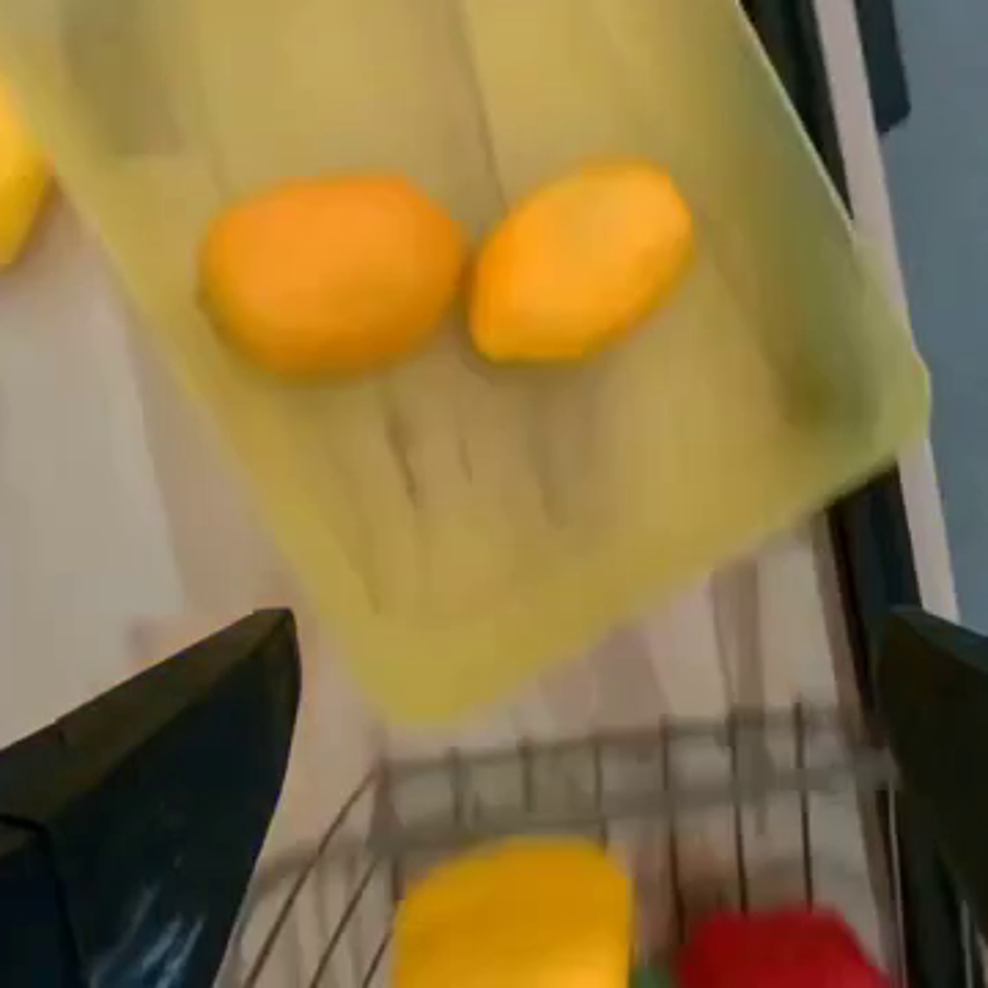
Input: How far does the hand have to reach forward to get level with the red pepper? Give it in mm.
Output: 114
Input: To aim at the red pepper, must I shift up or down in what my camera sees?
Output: down
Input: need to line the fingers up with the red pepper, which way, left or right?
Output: right
